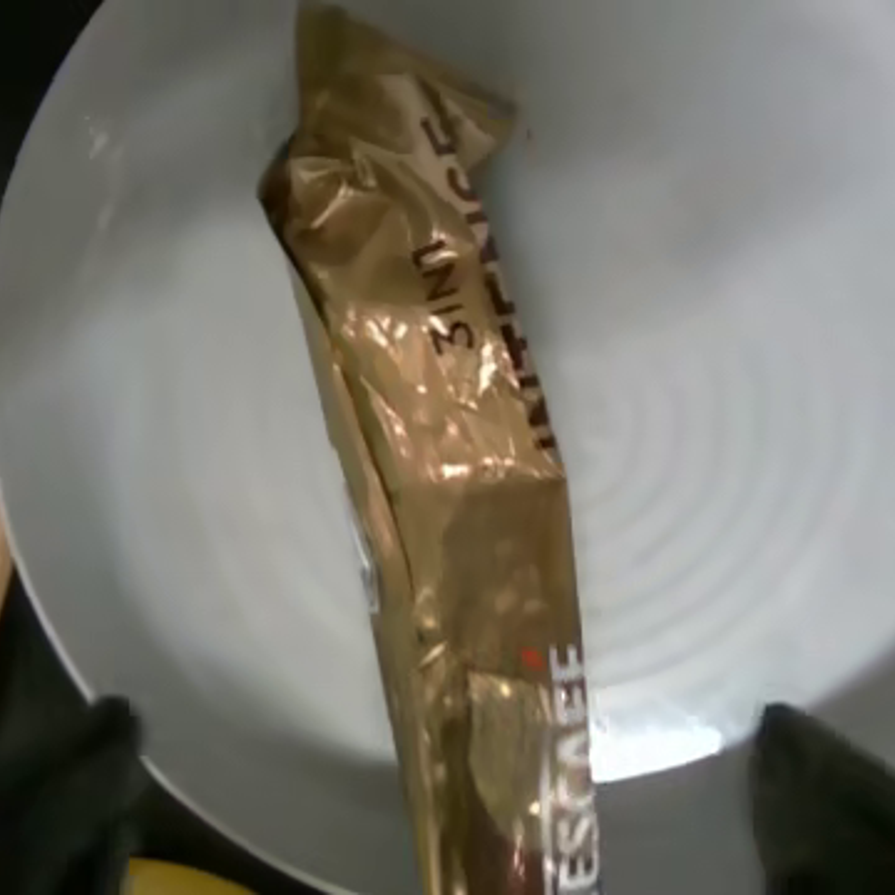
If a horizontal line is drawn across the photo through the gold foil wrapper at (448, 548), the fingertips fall below it.
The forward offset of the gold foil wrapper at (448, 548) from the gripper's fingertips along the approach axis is 4 centimeters.
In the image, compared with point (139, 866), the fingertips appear higher.
